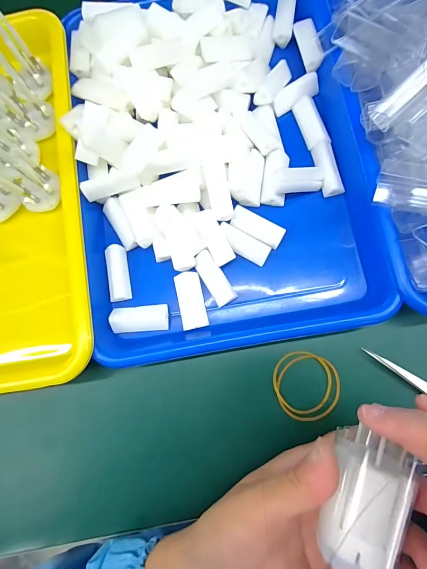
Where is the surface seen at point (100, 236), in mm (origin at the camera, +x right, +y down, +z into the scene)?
(-98, -41, 282)

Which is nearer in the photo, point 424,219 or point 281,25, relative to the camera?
point 424,219

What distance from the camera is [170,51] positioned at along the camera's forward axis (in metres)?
0.277

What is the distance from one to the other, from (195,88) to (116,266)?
170 millimetres

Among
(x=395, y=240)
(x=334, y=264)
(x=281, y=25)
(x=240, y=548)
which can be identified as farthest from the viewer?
(x=281, y=25)

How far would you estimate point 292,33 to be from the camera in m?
0.298

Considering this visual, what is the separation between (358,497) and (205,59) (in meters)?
0.336

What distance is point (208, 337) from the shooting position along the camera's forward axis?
0.868 feet

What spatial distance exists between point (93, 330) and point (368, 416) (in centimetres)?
19.1

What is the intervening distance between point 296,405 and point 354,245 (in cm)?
14.0

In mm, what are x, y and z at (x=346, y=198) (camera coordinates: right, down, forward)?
(115, -74, 277)

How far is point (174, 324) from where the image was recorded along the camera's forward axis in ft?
0.867

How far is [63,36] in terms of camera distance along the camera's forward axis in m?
0.297

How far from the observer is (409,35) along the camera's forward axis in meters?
0.247

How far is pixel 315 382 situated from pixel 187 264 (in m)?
0.140

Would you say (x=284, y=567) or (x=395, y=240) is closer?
(x=284, y=567)

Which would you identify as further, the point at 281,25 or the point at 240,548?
the point at 281,25

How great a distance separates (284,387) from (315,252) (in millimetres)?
114

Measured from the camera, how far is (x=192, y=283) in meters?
0.268

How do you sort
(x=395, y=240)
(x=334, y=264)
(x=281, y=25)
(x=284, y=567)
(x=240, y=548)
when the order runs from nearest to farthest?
(x=240, y=548), (x=284, y=567), (x=395, y=240), (x=334, y=264), (x=281, y=25)

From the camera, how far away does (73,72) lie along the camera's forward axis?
0.297 meters

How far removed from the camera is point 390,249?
0.242m

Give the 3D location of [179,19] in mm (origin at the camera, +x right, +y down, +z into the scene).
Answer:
(-29, -226, 278)
